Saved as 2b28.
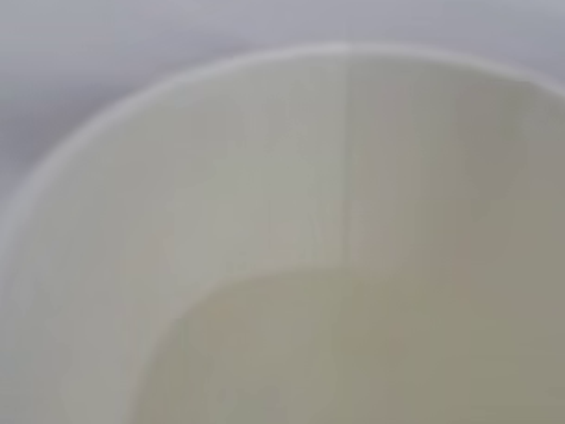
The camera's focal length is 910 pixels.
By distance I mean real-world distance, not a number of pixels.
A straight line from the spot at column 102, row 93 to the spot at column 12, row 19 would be 73 mm long.
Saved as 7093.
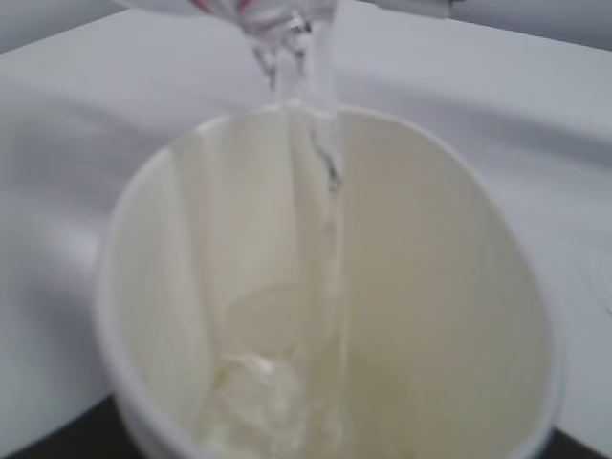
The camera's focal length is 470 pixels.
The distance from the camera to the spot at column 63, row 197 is 255 mm.
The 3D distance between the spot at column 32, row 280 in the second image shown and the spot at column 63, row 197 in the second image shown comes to 61 mm.
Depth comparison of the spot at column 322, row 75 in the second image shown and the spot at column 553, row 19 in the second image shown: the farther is the spot at column 553, row 19 in the second image shown.
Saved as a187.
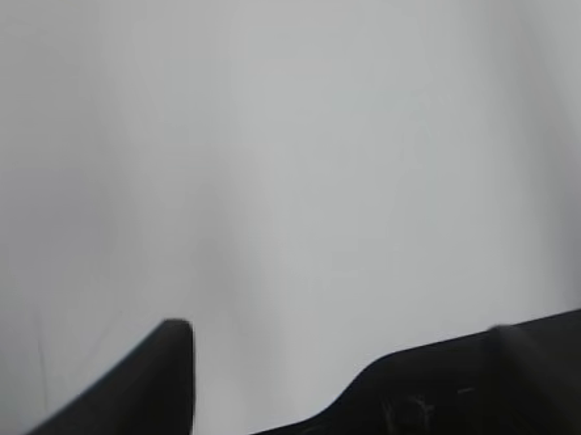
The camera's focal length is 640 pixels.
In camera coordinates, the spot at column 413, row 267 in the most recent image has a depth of 394 mm.
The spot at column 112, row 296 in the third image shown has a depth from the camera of 372 mm.
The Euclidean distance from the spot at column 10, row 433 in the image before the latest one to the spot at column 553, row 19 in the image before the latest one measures 645 mm.
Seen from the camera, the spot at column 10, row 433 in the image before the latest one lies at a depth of 156 mm.
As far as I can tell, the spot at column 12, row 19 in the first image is 387 mm from the camera.
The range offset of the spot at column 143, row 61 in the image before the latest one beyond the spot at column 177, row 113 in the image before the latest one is 67 mm.
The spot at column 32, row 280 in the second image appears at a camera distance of 208 mm.
